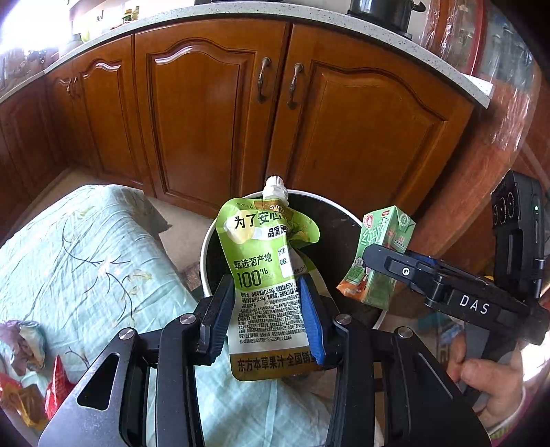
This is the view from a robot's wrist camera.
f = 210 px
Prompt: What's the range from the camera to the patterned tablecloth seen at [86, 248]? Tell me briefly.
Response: Estimated at 197 millimeters.

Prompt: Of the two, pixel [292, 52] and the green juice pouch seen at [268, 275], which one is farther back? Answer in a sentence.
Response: Pixel [292, 52] is further away.

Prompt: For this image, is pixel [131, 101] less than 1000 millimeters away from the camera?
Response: Yes.

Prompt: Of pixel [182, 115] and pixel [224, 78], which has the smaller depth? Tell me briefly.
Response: pixel [224, 78]

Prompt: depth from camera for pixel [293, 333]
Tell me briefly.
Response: About 101 millimeters from the camera.

